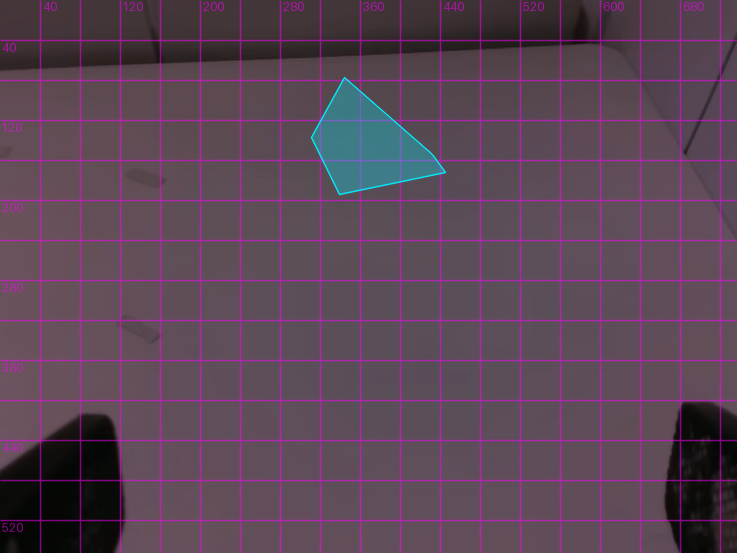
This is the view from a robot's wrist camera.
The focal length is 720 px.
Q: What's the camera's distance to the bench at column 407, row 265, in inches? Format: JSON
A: {"answer_in": 20.3}
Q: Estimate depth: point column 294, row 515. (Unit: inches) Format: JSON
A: {"answer_in": 15.3}
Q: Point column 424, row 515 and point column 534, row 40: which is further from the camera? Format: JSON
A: {"answer": "point column 534, row 40"}
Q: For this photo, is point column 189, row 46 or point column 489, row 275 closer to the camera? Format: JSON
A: {"answer": "point column 489, row 275"}
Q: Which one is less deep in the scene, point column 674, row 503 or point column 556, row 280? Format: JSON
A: {"answer": "point column 674, row 503"}
